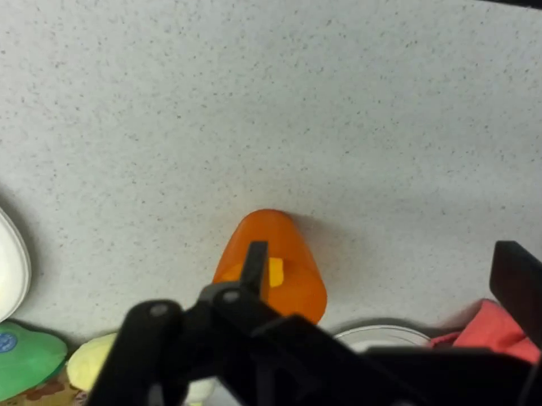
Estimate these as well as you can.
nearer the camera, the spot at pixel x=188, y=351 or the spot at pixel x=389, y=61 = spot at pixel x=188, y=351
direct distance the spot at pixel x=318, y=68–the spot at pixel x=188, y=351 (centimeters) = 21
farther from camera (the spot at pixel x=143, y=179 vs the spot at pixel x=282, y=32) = spot at pixel x=143, y=179
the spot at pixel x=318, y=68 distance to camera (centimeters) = 27
